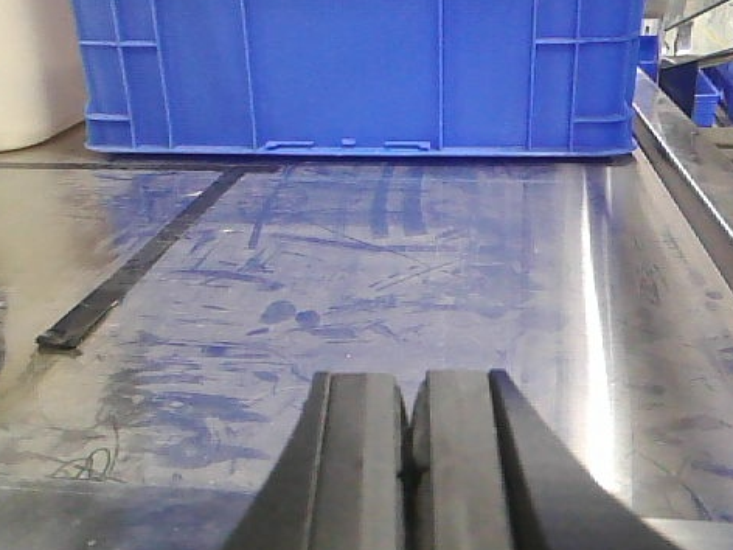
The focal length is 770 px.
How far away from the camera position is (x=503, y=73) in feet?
1.70

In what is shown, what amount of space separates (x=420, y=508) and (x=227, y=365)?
0.755 feet

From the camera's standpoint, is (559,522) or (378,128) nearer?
(559,522)

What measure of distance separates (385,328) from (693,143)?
29.1 cm

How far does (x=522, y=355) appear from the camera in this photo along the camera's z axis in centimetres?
30.6

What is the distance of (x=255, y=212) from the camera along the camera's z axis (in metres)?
0.46

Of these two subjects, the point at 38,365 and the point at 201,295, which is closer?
the point at 38,365

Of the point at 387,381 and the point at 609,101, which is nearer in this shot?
the point at 387,381

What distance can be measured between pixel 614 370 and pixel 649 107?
359 millimetres

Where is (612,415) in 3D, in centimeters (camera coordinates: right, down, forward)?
(8.6, 4.9, 26.7)

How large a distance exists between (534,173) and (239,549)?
18.32 inches

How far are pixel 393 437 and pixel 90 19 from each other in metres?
0.53

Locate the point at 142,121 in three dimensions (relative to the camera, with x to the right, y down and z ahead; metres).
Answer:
(-0.164, -0.113, 0.568)

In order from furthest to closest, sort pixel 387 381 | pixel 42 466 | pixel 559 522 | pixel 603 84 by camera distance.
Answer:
pixel 603 84 > pixel 42 466 > pixel 387 381 > pixel 559 522

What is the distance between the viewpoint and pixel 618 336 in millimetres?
317

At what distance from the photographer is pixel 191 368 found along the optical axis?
0.31m

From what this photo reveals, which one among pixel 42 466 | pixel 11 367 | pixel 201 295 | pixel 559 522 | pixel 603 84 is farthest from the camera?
pixel 603 84

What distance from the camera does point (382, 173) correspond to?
52.4cm

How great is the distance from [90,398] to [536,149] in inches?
14.03

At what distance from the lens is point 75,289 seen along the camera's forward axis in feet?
1.23

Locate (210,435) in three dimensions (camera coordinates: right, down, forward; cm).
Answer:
(-5.3, 5.4, 26.9)

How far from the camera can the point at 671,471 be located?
0.787ft

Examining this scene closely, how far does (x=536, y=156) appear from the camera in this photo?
538 millimetres
